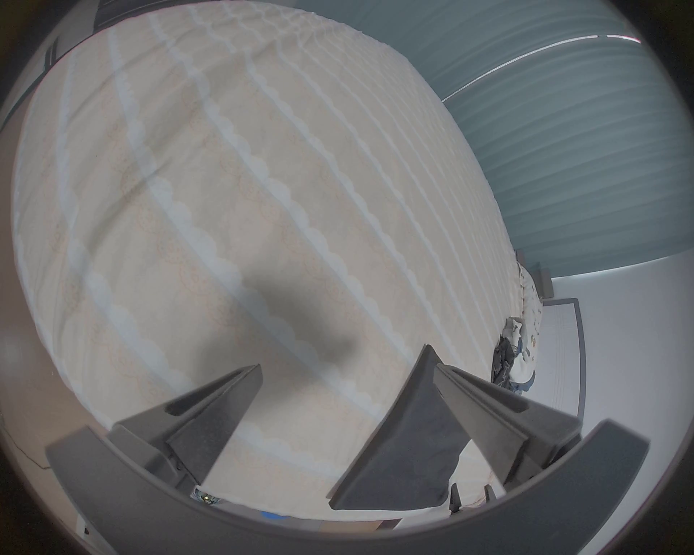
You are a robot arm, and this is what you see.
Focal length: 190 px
closer to camera: the surface at <284, 158> or the surface at <219, 193>?
Answer: surface at <219, 193>
How far is the surface at <498, 226> from where the picture was taken in cm? Just the number.
Answer: 74.6
For this image, determine the depth of the surface at <222, 321>. [cm] Just the number.
Answer: 11.3
From the surface at <463, 231>, how far is the surface at <284, 158> in cm? Just the number.
Answer: 41.0
the surface at <463, 231> vs the surface at <183, 364>, which is further away
Answer: surface at <463, 231>
